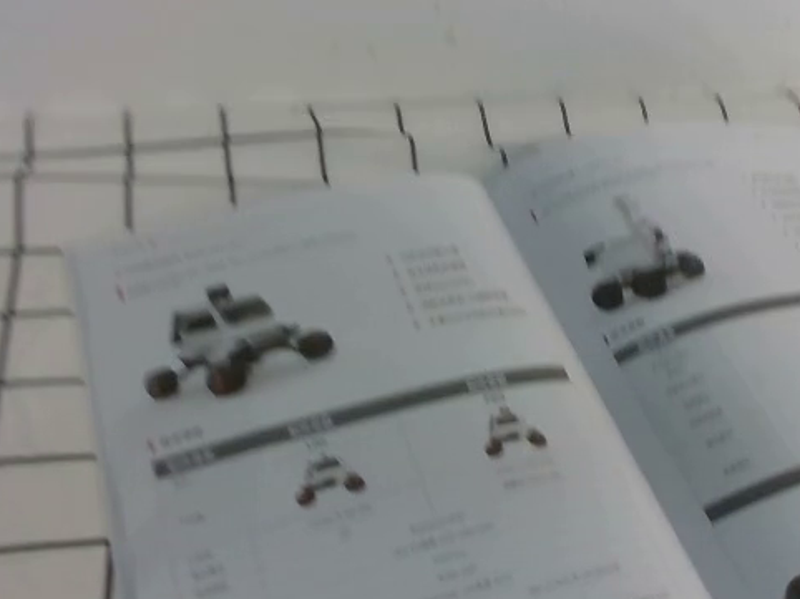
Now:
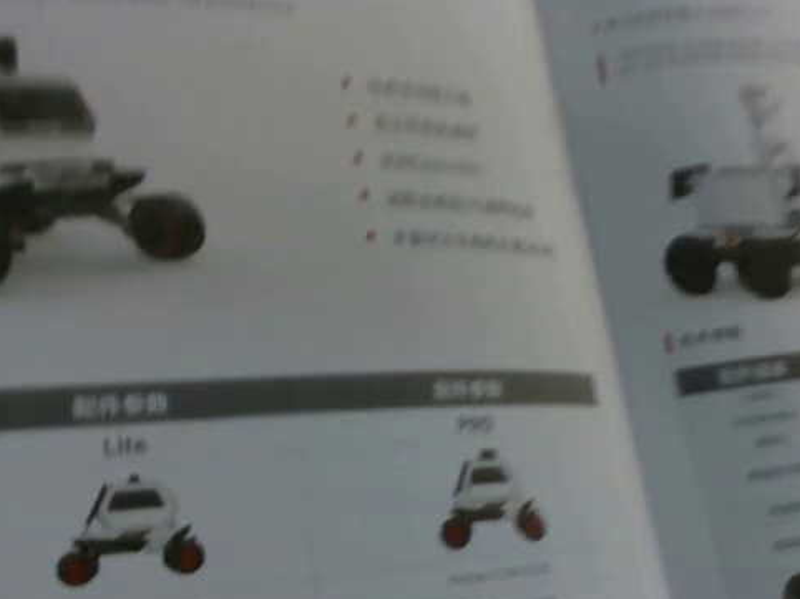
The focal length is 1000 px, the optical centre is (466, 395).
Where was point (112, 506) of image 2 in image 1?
[315, 469]
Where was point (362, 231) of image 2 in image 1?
[411, 323]
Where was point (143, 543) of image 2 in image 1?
[334, 482]
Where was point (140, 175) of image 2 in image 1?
[297, 326]
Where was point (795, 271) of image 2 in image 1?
[668, 280]
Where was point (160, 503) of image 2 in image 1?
[338, 463]
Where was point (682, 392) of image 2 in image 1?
[619, 360]
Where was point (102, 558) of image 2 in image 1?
[316, 492]
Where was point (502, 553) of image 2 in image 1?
[522, 455]
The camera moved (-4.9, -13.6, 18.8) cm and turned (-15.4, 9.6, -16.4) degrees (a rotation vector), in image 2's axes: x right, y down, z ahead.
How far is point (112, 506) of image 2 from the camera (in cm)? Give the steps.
Same point in image 1: (315, 469)
Lens distortion: small
With the camera's turn undone = (315, 469) rotated by (15.4, -9.6, 16.4) degrees = (157, 124)
Shift in y = 124 - 506 = -382 px
Pixels from centre = 124 - 395 = -271 px
Depth = (focal length × move down - pixels from centre × move ahead) / shift = (1000 × (-13.6) - (-271) × 18.8) / (-382) = (-13600 - (-5094.8)) / (-382) = -8505.2 / (-382) = 22.3 cm
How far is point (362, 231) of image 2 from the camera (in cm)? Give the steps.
Same point in image 1: (411, 323)
Lens distortion: small
With the camera's turn undone = (411, 323) rotated by (15.4, -9.6, 16.4) degrees = (298, -1)
Shift in y = -1 - 231 = -232 px
Pixels from centre = -1 - 395 = -396 px
Depth = (focal length × move down - pixels from centre × move ahead) / shift = (1000 × (-13.6) - (-396) × 18.8) / (-232) = (-13600 - (-7444.8)) / (-232) = -6155.2 / (-232) = 26.5 cm
